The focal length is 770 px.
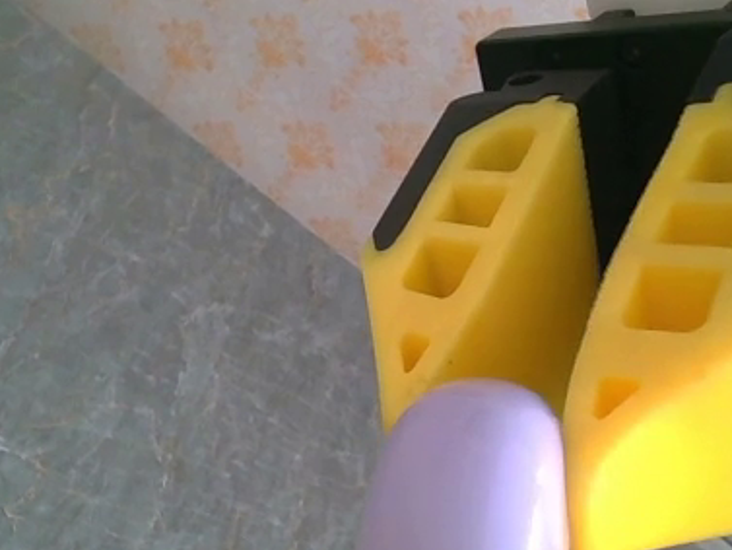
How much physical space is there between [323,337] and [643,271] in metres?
0.53

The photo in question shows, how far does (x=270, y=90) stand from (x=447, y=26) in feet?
0.58

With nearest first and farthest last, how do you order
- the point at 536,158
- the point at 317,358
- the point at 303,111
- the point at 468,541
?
the point at 468,541 → the point at 536,158 → the point at 317,358 → the point at 303,111

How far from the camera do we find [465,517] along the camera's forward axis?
0.212 feet

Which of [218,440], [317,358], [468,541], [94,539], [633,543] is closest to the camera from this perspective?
[468,541]

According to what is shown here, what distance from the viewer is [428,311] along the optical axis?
0.11m

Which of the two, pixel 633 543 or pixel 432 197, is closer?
pixel 633 543

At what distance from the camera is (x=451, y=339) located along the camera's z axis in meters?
0.10

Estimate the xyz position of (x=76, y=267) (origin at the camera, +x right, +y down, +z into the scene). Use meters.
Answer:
(-0.190, -0.004, 0.530)

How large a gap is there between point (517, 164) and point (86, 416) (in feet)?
1.29

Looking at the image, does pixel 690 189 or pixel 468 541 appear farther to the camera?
pixel 690 189

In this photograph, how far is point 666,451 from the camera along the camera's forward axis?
0.08 m

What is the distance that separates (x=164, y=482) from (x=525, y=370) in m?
0.38

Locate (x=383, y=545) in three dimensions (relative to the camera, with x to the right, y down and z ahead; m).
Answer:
(0.002, 0.024, 0.066)

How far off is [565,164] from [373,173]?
0.61m

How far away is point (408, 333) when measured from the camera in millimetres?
106

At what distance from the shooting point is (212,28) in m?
0.72

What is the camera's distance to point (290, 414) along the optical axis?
54.2 cm

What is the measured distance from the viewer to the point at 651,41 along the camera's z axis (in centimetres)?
12.9

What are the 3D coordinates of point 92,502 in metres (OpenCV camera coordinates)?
(-0.147, 0.123, 0.422)

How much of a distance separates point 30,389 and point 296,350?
0.20 m

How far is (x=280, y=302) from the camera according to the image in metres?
0.62

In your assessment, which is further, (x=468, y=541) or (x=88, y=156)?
(x=88, y=156)
